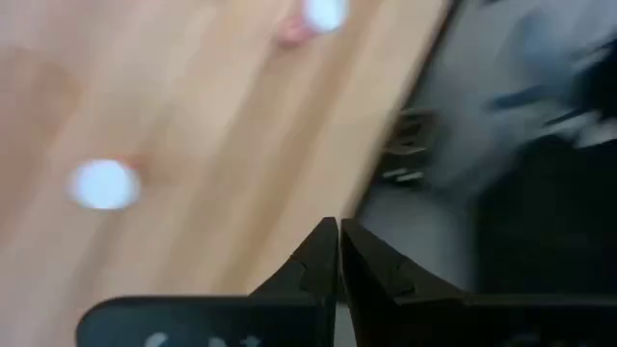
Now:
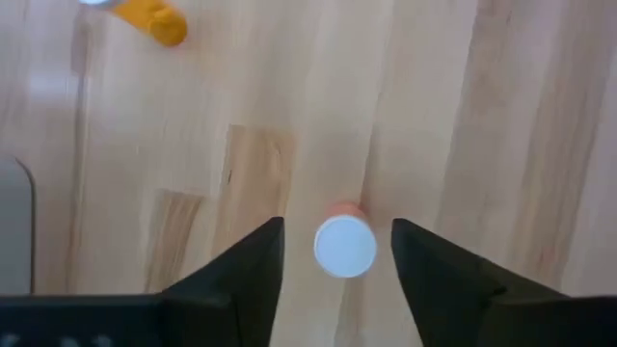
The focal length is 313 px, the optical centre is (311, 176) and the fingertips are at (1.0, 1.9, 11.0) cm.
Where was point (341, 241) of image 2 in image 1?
[108, 181]
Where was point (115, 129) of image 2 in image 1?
out of view
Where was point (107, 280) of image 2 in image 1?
out of view
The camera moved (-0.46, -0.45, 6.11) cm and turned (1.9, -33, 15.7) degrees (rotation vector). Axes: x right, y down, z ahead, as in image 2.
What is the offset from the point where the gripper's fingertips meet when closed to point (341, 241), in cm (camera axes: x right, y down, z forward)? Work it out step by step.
In image 1: (108, 181)
Lens distortion: small
With the camera's turn undone = (108, 181) rotated by (-1.9, 33, -15.7) degrees = (318, 214)
Shift in y = 214 - 241 = -27 px
Pixels from centre = 214 - 176 = 38 px
Depth = (focal length * move down - pixels from centre * move ahead) / shift = (313 * (-0.45) - 38 * 6.11) / (-27) = (-140.85 - 232.18) / (-27) = -373.03 / (-27) = 13.8 cm
Right of the camera = (x - centre x) * depth / focal length = (341 - 311) * 13.8 / 313 = 1.3 cm
Down from the camera = (y - centre y) * depth / focal length = (241 - 176) * 13.8 / 313 = 2.9 cm
From the fingertips = (right, down, depth) - fingertips = (1.3, 2.9, 13.8) - (1.0, 1.9, 11.0) = (0.3, 1.0, 2.8) cm
Between the fingers? no
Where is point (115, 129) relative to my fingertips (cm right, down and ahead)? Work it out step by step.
In image 1: out of view, so can't triangulate
Depth by eye ≈ 20.4 cm
Right of the camera = (x - centre x) * depth / focal length = (115 - 311) * 20.4 / 313 = -12.8 cm
Down from the camera = (y - centre y) * depth / focal length = (129 - 176) * 20.4 / 313 = -3.1 cm
From the fingertips = (right, down, depth) - fingertips = (-12.8, -3.1, 20.4) - (1.0, 1.9, 11.0) = (-13.8, -5.0, 9.4) cm
Between the fingers? no
